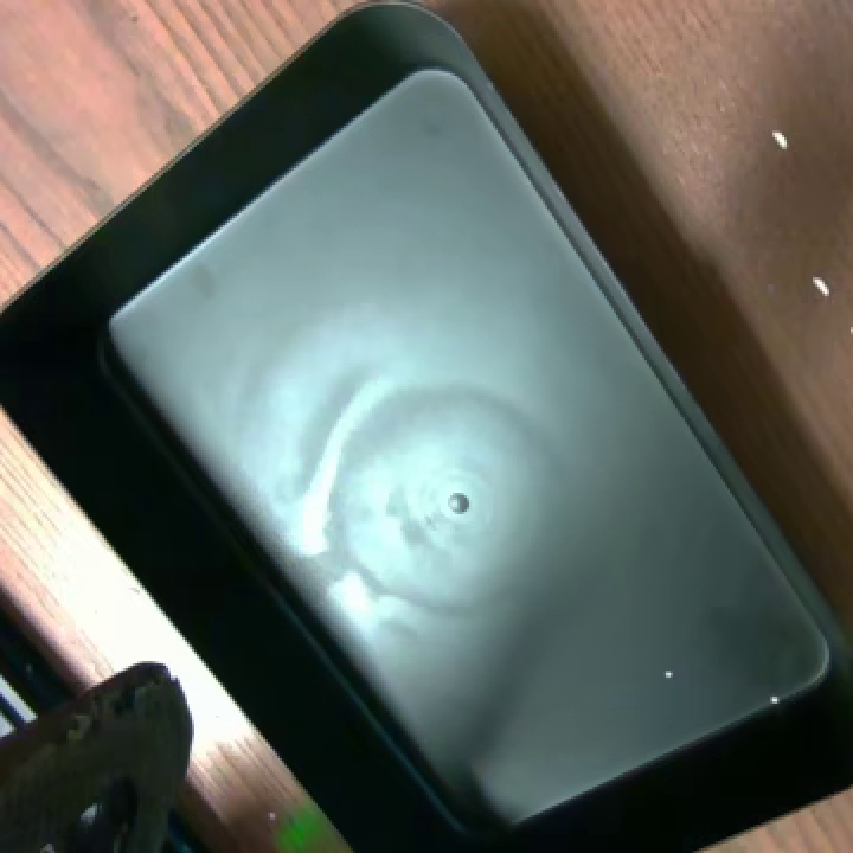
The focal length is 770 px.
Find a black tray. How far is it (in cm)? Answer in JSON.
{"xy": [337, 387], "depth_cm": 27.1}
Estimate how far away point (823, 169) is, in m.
0.233
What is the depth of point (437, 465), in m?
0.272
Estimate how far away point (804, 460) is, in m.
0.256
